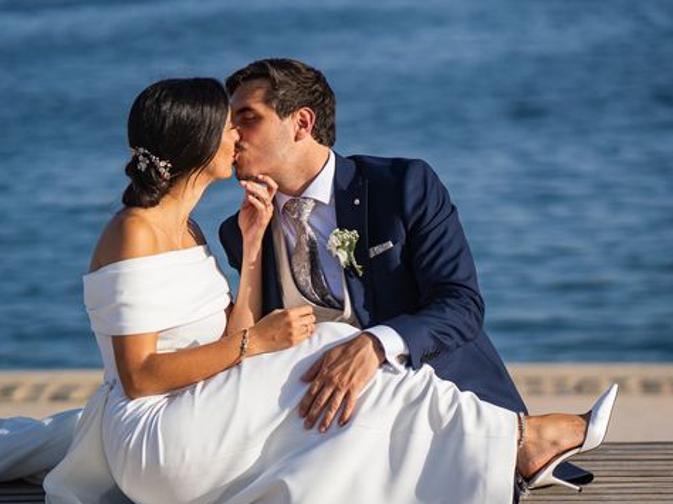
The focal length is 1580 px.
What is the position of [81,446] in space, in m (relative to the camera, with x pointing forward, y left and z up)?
(3.61, 0.58, -0.44)

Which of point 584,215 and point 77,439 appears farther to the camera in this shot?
point 584,215

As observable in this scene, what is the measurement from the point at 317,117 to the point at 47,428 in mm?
1048

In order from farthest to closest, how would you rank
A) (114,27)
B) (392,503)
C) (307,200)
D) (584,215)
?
(114,27)
(584,215)
(307,200)
(392,503)

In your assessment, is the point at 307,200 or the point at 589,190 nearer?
the point at 307,200

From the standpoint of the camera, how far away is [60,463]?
142 inches

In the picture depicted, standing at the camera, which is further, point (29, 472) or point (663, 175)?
point (663, 175)

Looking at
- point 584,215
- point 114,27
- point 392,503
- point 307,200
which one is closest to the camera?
point 392,503

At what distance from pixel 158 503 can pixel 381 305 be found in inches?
32.0

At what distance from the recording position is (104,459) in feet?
11.9

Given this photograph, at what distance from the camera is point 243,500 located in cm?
347

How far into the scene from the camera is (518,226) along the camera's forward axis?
554 inches

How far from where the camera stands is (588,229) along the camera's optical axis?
14.2 metres

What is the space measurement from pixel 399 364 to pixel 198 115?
0.74 m

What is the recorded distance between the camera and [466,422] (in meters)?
3.46

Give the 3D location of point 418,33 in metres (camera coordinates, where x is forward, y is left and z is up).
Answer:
(32.94, -1.70, 4.55)

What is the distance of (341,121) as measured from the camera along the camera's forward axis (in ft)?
70.5

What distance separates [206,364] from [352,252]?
58 cm

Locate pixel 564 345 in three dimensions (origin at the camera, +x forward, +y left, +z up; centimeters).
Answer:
(1079, -156, -64)

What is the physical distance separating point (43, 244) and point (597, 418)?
1118 centimetres

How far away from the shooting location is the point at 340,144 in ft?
63.8

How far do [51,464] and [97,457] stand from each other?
0.86 feet

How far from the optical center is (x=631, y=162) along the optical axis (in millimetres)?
17677
